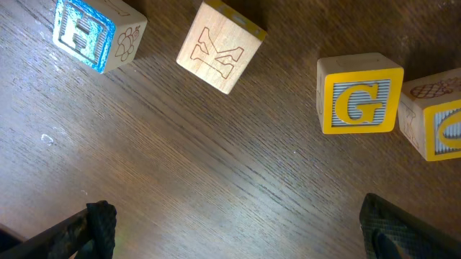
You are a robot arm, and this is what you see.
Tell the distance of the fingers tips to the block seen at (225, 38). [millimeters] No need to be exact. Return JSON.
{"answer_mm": 75}
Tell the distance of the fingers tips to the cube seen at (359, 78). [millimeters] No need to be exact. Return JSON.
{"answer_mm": 79}
